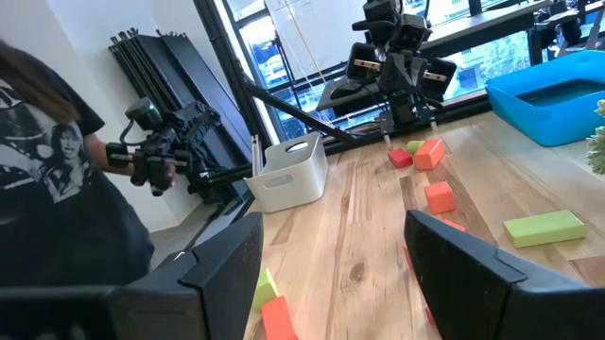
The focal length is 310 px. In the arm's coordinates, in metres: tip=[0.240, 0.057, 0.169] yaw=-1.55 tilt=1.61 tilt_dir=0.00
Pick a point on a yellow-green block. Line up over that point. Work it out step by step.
Yellow-green block: pixel (553, 227)
Spot straight below the gripper: below the picture
Error right in the picture ≈ 0.186 m
Error up in the picture ≈ 0.168 m
Picture right, in the arm's axes = (cos(yaw), sin(yaw)) = (cos(-1.55), sin(-1.55)) = (0.021, -1.000)
Picture up, in the arm's axes = (-sin(yaw), cos(yaw)) = (1.000, 0.021)
Move = error right * picture right + error up * picture up = 0.186 * (0.021, -1.000) + 0.168 * (1.000, 0.021) = (0.172, -0.182) m
New position = tip + move = (0.240, 0.057) + (0.172, -0.182) = (0.412, -0.125) m
Distance to move = sqrt(0.172^2 + (-0.182)^2) = 0.250 m
Lined up before the move (within 0.02 m)? 0.250 >= 0.02, so no
